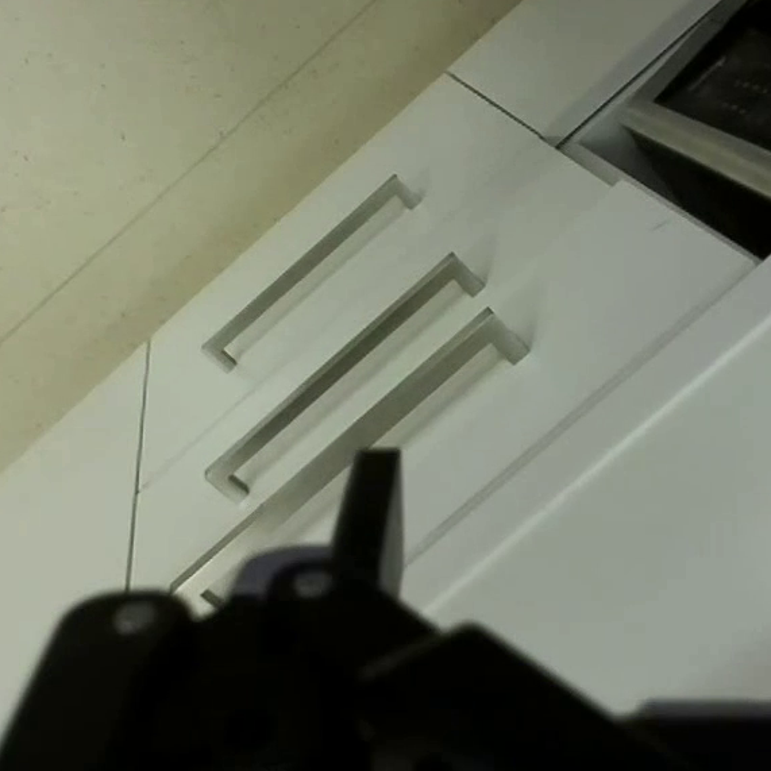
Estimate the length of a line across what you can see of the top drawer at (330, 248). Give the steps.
Real size ≈ 45.7 cm
Edges: (147, 405), (495, 108)
Size in the image = √((495 − 147)² + (405 − 108)²) = 458 px
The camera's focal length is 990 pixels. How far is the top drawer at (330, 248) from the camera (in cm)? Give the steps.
Depth = focal length × real size / size in the image = 990 × 45.7 / 458 = 98.8 cm
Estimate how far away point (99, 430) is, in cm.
105.5
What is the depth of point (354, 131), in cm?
124.9
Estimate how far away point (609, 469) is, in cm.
44.5
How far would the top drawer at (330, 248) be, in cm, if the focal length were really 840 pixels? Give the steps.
Depth = focal length × real size / size in the image = 840 × 45.7 / 458 = 83.8 cm
